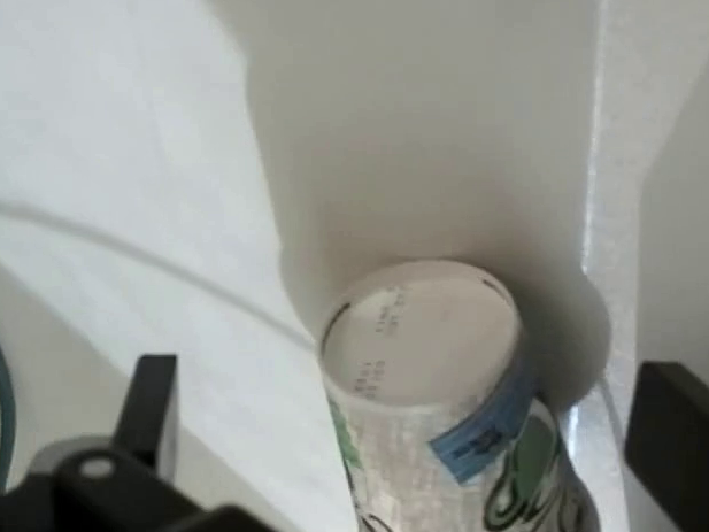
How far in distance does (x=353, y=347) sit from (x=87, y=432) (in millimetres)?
267

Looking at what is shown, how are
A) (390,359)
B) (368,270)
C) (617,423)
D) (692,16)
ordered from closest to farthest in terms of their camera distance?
1. (692,16)
2. (390,359)
3. (368,270)
4. (617,423)

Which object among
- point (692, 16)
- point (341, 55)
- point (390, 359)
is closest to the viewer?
point (692, 16)

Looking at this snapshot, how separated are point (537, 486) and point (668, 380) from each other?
0.367 ft

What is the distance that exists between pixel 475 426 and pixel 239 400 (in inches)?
6.83

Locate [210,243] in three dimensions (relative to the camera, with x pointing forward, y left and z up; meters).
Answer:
(0.292, 0.051, 0.008)

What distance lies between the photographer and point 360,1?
0.203 m

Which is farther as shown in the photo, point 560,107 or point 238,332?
point 238,332

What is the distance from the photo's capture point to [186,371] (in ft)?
1.228

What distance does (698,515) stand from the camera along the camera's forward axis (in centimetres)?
14.3

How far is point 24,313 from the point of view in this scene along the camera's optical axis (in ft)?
1.193

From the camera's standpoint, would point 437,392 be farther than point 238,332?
No

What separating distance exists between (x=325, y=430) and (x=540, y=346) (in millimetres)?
126

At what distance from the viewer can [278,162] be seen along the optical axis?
0.829 feet

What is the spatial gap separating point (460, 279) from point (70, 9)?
13.5cm

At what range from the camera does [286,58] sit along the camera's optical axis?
0.726 feet

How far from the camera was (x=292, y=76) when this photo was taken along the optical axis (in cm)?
22.6

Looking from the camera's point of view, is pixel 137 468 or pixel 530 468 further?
pixel 530 468

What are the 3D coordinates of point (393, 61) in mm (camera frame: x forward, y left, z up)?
(216, -9, 51)

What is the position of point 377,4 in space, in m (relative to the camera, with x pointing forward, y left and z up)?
(0.203, -0.005, 0.062)

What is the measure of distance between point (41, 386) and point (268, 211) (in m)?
0.219

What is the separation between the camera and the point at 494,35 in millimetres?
205

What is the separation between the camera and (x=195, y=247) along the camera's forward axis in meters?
0.297
